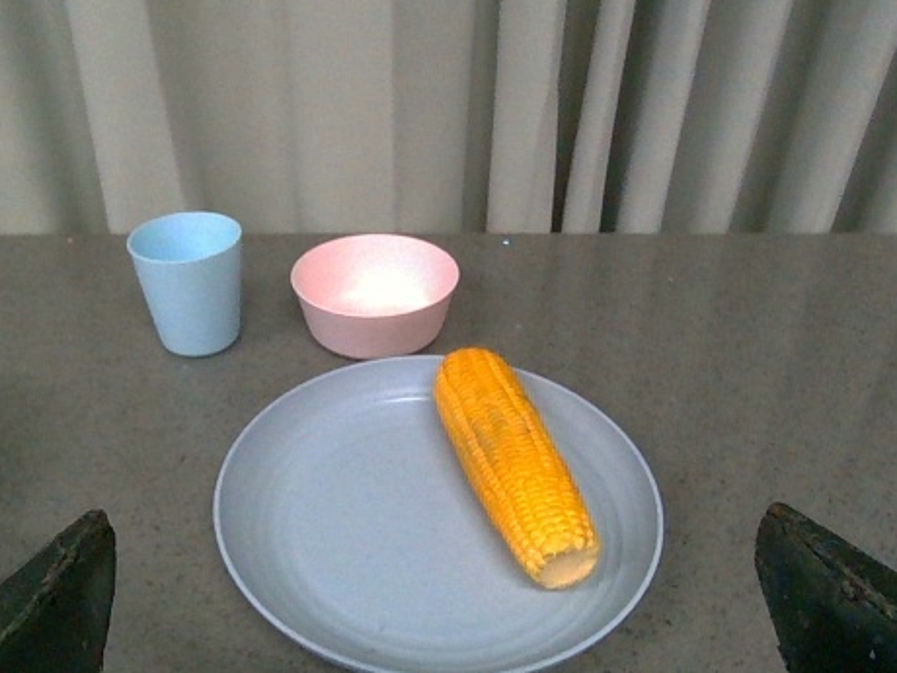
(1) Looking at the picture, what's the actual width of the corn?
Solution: About 48 mm.
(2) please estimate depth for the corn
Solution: About 384 mm.
